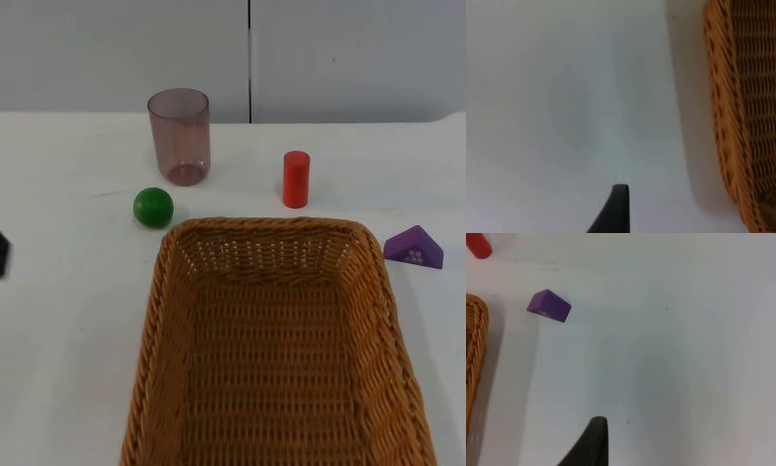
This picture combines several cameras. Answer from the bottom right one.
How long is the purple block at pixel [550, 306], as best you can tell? 58 mm
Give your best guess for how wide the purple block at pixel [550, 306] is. 35 mm
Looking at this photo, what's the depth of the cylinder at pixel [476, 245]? 432 mm
